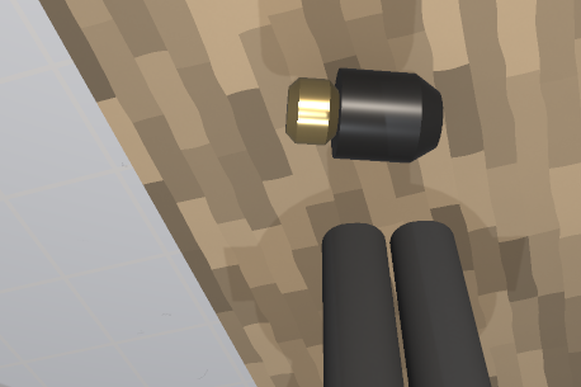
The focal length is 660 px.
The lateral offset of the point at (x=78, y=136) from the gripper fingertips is 88 millimetres to the left.
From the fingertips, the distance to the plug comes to 54 millimetres.
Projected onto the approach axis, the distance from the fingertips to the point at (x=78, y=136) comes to 76 millimetres.
